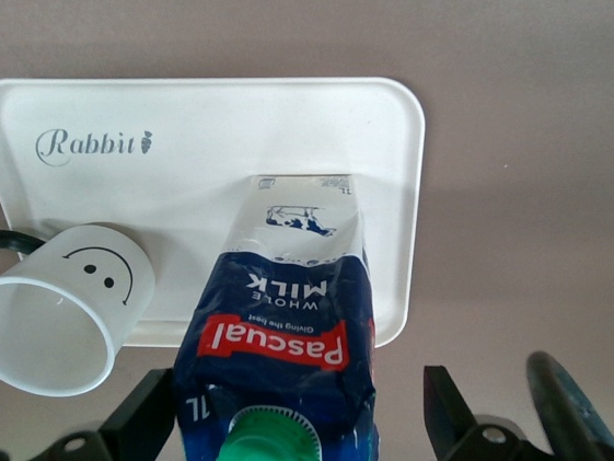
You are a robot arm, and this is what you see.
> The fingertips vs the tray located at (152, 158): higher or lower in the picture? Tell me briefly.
The fingertips are lower in the picture.
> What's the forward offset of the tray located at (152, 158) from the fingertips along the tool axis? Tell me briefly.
15.0 centimeters along the approach axis.
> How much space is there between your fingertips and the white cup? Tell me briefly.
Roughly 23.7 centimeters.
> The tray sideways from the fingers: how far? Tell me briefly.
Roughly 11.2 centimeters left.
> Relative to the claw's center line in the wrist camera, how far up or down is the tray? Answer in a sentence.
You need 8.7 centimeters up.
